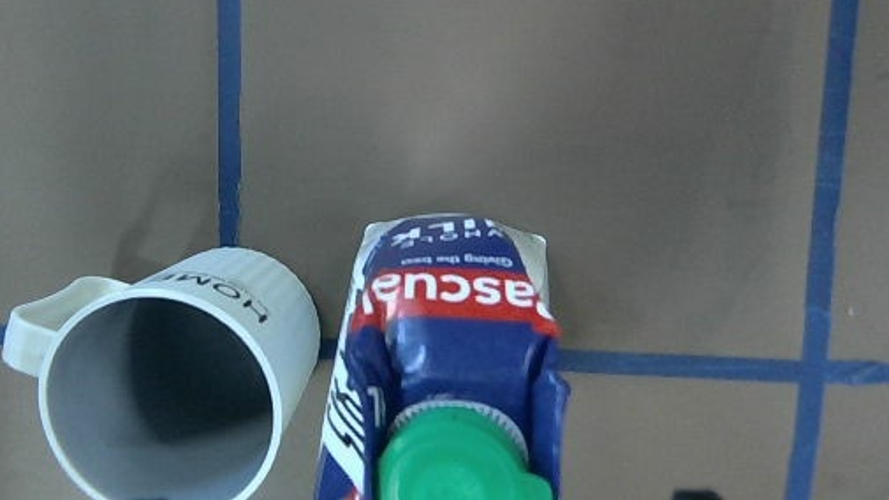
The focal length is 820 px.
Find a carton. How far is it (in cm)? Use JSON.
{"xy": [449, 449], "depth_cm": 16.5}
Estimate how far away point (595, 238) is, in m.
0.34
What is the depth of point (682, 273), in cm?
33.6
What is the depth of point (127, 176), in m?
0.36
